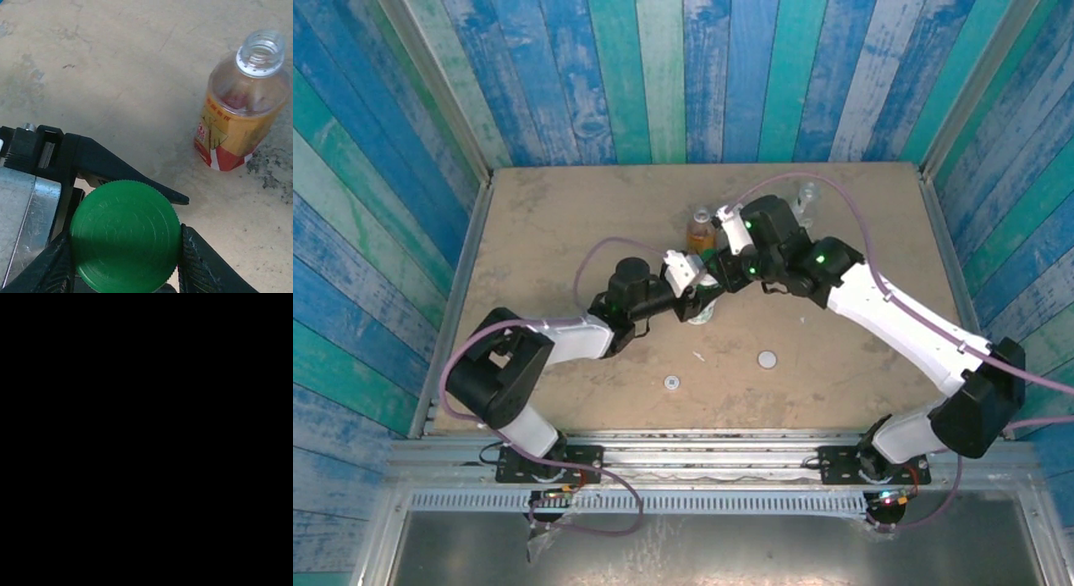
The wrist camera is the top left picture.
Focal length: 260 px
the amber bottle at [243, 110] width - 6.5 centimetres
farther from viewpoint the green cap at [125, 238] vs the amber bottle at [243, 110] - the amber bottle
